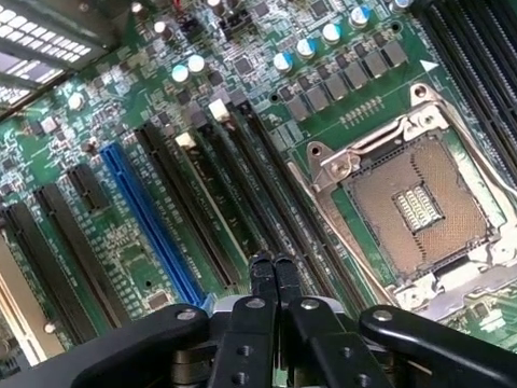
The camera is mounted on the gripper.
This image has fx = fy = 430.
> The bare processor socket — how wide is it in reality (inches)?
about 3.1 inches
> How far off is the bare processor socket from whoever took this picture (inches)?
about 7.9 inches
